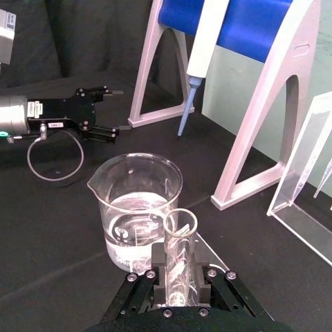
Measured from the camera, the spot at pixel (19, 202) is forty-one centimetres away.
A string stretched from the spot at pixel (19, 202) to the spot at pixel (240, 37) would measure thirty-nine centimetres.
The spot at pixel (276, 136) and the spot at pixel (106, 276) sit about seventy-one centimetres from each other.
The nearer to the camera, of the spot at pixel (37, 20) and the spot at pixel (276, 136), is the spot at pixel (37, 20).
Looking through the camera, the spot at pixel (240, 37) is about thirty-five centimetres away.
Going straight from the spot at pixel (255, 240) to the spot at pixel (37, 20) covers seventy-one centimetres.
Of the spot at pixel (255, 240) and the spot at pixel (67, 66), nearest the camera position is the spot at pixel (255, 240).
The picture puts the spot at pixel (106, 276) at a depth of thirty-two centimetres.
